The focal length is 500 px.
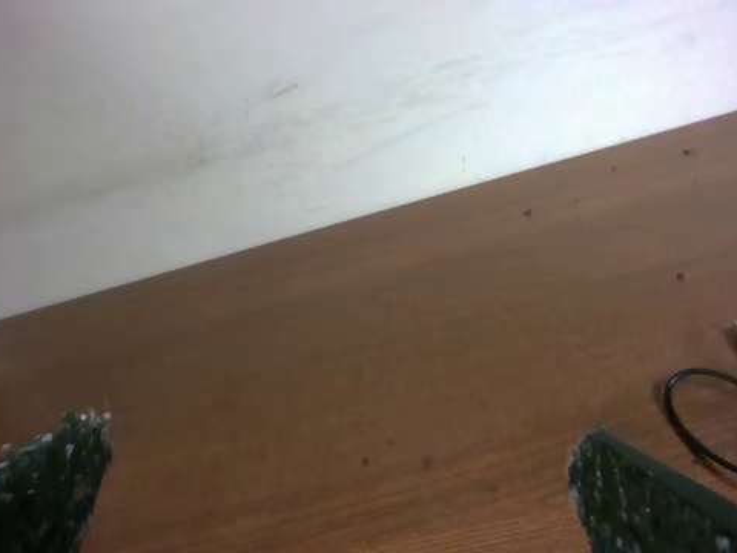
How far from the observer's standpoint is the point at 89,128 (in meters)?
0.55

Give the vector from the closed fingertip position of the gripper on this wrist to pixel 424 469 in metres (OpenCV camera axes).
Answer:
(0.038, 0.080, 0.200)

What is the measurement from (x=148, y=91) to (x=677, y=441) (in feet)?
1.88

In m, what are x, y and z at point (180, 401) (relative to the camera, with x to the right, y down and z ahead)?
(-0.157, 0.104, 0.407)

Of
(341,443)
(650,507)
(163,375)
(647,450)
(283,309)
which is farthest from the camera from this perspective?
(283,309)

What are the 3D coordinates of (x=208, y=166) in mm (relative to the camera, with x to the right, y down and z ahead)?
(-192, -131, 587)

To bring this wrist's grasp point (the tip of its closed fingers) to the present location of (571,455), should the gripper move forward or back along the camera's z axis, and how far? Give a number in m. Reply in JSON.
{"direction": "forward", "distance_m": 0.181}

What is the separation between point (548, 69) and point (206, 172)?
1.355 ft

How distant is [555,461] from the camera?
27.8 centimetres

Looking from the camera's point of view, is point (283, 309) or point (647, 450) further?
point (283, 309)

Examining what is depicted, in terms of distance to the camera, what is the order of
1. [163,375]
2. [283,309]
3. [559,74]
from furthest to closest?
[559,74] → [283,309] → [163,375]

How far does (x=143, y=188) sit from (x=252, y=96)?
0.18 metres

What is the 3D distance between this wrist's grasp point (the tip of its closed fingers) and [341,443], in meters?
0.24

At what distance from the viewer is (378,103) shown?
571mm

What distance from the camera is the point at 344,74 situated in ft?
1.81

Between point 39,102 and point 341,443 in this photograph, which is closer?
point 341,443

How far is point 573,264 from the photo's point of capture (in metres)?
0.43

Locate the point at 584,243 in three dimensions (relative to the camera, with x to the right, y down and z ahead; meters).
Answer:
(0.194, -0.030, 0.456)

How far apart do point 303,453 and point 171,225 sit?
1.317 ft

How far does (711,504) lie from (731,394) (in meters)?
0.27

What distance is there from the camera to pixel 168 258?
2.102 ft

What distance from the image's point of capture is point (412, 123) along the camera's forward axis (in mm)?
585

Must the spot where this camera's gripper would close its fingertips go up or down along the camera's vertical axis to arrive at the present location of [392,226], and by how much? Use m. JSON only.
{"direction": "up", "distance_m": 0.092}

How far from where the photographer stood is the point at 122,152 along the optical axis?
0.57 metres

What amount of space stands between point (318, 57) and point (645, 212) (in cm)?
36.7

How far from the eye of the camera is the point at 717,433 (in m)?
0.27
